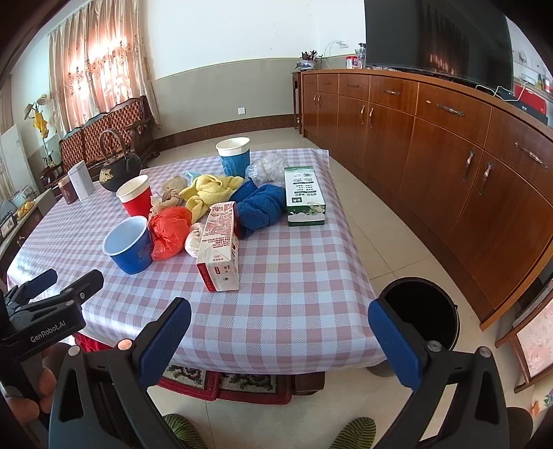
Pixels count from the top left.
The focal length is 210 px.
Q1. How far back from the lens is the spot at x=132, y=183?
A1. 326 millimeters.

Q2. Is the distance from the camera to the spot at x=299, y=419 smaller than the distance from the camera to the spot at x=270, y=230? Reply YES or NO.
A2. NO.

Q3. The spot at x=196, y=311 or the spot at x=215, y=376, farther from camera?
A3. The spot at x=215, y=376.

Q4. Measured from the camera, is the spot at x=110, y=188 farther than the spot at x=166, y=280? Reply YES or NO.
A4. YES.

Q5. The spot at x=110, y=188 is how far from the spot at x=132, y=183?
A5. 265 millimeters.

